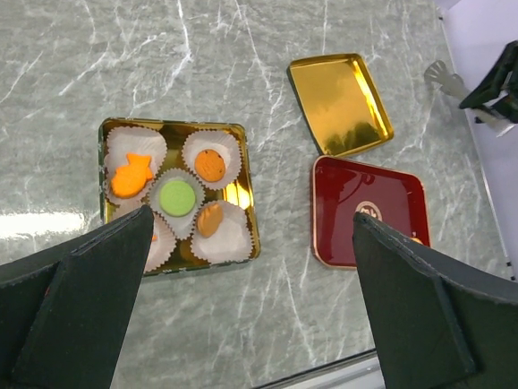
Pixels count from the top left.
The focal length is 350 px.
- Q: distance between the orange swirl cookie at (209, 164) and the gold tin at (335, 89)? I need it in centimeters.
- 28.4 cm.
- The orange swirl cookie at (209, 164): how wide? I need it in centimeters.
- 4.4 cm.
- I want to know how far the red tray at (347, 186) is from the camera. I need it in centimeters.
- 56.3 cm.
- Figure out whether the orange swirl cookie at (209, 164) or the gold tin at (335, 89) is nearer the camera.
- The orange swirl cookie.
